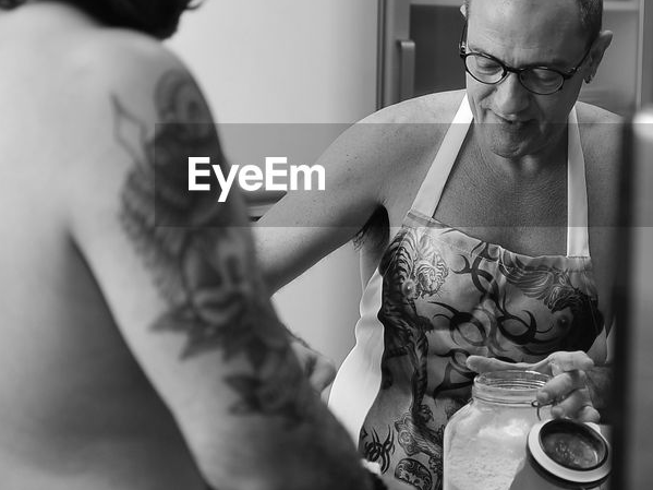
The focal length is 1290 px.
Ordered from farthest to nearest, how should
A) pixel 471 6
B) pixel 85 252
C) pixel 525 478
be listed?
pixel 471 6
pixel 525 478
pixel 85 252

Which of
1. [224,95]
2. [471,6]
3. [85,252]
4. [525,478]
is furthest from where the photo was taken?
[224,95]

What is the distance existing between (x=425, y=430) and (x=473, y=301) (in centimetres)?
18

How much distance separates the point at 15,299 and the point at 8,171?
86mm

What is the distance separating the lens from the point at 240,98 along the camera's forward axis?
250 centimetres

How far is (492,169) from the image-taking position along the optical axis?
5.87 ft

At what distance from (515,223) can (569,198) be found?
3.2 inches

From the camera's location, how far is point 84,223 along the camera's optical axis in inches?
33.5

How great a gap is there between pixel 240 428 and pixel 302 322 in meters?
1.75

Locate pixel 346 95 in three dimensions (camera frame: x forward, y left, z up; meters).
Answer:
(2.58, -0.04, 0.30)

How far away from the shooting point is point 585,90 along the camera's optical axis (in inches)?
124

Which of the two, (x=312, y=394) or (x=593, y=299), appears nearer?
(x=312, y=394)

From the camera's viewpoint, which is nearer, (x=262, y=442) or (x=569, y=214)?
(x=262, y=442)

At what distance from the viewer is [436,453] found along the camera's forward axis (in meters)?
1.63

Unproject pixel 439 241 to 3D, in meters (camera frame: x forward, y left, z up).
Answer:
(1.71, -0.15, 0.00)

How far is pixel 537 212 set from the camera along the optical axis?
177 cm

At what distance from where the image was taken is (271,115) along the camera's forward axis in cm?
252

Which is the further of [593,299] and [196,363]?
[593,299]

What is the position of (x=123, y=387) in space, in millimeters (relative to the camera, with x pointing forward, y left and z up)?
(913, 141, -99)

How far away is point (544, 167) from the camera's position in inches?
70.4

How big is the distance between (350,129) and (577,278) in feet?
1.26

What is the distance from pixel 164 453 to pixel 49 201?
0.70 ft

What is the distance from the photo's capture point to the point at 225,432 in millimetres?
876
